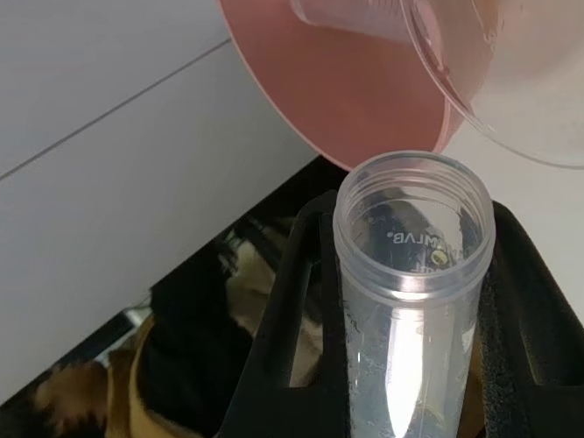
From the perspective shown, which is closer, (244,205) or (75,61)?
(75,61)

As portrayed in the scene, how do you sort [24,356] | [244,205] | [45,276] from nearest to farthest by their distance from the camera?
1. [45,276]
2. [24,356]
3. [244,205]

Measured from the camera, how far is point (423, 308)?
10.6 centimetres

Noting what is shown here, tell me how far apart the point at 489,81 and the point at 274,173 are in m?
0.503

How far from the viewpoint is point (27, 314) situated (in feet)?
1.948

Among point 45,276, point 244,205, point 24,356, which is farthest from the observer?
point 244,205

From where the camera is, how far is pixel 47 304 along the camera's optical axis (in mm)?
609

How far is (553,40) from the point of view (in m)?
0.247

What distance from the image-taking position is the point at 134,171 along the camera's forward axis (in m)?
0.528

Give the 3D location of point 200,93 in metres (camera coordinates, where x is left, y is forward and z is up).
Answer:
(0.078, 0.512, 0.110)

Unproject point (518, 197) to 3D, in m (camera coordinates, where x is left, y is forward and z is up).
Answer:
(-0.136, 0.325, 0.013)

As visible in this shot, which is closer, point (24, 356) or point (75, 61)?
point (75, 61)

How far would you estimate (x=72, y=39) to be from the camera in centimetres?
35.9

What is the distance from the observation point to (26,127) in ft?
1.278

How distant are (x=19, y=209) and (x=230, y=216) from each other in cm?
36.3

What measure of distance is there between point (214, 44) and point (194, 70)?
0.027 meters

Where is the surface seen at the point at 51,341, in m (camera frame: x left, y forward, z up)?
(0.276, 0.687, -0.142)

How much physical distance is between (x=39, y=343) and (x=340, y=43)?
528mm

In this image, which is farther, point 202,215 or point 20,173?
point 202,215

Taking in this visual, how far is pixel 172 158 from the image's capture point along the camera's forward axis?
0.562 metres

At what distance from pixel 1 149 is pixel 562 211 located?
0.352m

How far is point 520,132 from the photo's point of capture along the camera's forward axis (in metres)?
0.296

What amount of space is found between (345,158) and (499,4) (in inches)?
4.14
